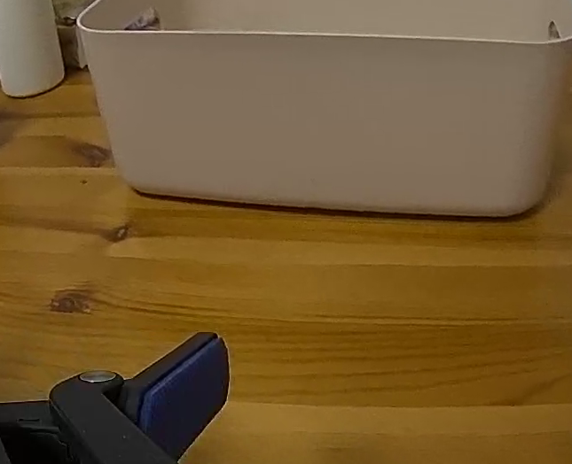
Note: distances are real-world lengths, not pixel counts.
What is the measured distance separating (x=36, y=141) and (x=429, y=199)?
33.0 centimetres

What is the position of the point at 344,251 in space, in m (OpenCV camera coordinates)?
(0.033, 0.011, 0.377)

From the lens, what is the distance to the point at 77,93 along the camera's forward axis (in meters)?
0.588

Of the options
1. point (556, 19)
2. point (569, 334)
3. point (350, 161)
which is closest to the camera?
point (569, 334)

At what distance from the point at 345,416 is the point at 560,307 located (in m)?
0.130

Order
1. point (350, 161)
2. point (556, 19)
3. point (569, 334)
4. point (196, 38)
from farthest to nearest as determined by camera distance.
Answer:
point (556, 19) → point (350, 161) → point (196, 38) → point (569, 334)

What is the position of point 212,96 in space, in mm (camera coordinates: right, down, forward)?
(-42, -74, 360)

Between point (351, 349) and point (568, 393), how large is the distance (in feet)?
0.346

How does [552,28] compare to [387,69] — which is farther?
[552,28]

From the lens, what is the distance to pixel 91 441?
0.266ft

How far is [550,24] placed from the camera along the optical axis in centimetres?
42.5

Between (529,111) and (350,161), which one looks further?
(350,161)

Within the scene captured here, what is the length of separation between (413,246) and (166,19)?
0.275 metres

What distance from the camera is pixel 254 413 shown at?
0.289 m

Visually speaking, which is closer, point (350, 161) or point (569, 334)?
point (569, 334)

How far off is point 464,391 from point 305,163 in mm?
158

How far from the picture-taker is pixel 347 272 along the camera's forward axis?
0.361 metres

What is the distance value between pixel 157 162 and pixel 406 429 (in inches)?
8.79

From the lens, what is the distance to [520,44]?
0.302 m

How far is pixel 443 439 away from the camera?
0.268 m

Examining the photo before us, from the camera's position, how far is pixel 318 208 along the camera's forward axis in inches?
16.10

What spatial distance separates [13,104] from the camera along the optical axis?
0.583 m

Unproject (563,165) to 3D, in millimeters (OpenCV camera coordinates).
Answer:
(193, -46, 432)
